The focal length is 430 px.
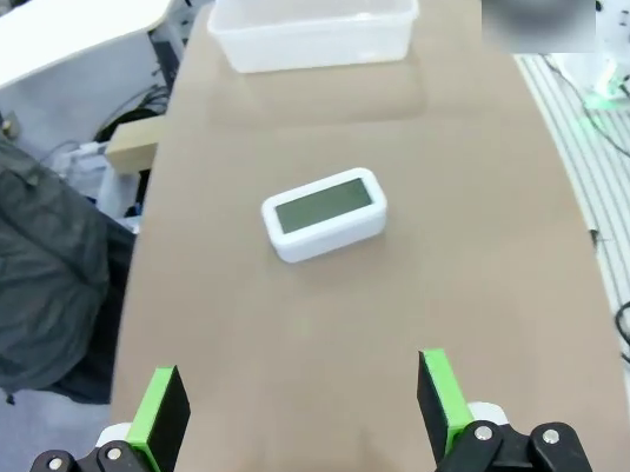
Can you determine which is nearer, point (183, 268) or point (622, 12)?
point (183, 268)

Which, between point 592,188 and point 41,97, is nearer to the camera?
point 592,188

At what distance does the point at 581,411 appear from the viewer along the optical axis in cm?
37.1

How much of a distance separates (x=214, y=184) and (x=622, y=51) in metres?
0.818

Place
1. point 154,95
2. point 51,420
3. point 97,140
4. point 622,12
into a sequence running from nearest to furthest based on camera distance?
1. point 622,12
2. point 51,420
3. point 97,140
4. point 154,95

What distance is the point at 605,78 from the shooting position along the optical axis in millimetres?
706

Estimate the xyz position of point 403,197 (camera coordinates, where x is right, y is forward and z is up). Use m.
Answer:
(0.111, 0.531, 0.049)

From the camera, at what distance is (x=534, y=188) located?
51.3 cm

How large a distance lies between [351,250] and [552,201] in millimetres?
275

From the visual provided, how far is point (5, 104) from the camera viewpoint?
8.318ft

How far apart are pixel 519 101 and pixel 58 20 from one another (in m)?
1.224

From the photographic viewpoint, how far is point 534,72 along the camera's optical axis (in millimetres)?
809

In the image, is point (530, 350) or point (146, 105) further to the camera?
point (146, 105)

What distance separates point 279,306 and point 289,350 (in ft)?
0.173

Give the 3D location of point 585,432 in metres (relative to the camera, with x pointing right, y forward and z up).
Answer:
(0.292, 0.358, -0.206)

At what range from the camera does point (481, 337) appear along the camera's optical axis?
0.431 metres

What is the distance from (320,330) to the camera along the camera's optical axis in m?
0.461

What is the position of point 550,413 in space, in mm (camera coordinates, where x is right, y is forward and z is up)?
(251, 377, -184)

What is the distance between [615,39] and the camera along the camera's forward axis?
2.067 feet

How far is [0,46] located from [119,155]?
2.315 feet

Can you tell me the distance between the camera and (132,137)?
1650 millimetres

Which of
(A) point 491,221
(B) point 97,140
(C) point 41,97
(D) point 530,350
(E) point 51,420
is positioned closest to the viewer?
(D) point 530,350

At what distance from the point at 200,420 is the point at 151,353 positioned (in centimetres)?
10.4
